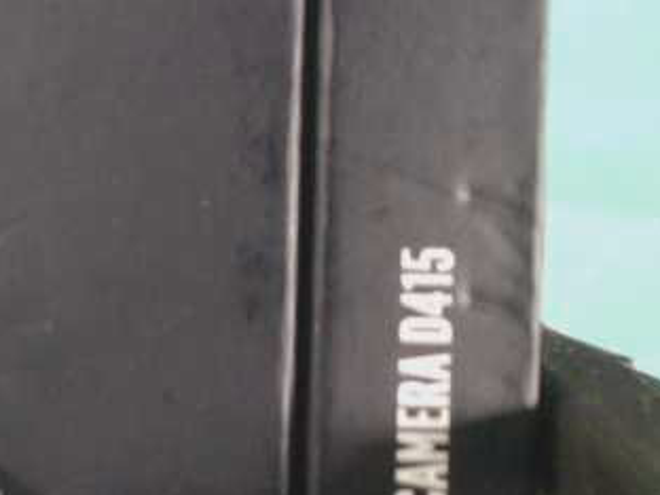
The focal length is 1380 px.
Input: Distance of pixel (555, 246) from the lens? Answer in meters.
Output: about 0.46m
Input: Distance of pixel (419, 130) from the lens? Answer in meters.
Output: about 0.12m
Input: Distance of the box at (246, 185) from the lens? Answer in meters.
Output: about 0.12m
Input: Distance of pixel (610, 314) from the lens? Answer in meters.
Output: about 0.46m
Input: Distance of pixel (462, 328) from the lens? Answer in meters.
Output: about 0.12m
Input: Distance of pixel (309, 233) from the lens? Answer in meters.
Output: about 0.12m
